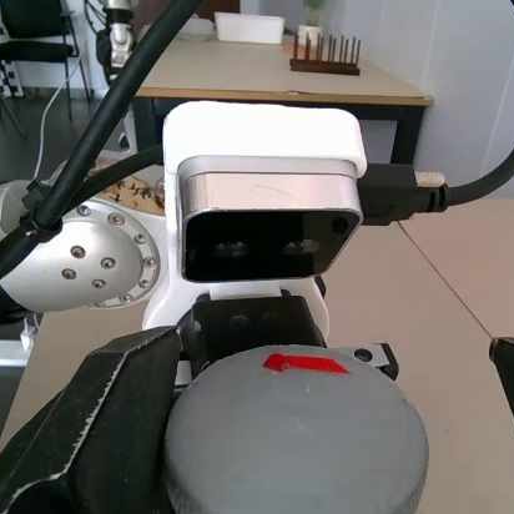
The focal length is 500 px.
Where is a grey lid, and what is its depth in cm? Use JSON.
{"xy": [307, 460], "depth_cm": 7.9}
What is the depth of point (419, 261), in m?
0.58
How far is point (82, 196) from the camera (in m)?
0.16
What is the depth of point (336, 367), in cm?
10.0
